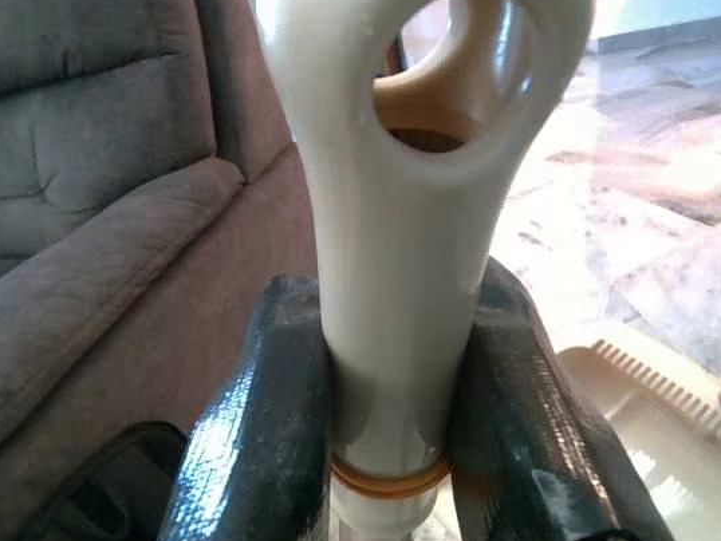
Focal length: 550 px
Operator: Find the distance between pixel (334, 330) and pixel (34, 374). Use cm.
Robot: 66.2 cm
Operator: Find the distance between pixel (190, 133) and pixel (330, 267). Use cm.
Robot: 91.6 cm
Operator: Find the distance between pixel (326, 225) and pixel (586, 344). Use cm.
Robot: 42.1 cm
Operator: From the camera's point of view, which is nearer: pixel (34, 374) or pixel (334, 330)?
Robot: pixel (334, 330)
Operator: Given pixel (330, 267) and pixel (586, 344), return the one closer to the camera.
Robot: pixel (330, 267)
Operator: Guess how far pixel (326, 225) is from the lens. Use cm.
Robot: 6.4 cm
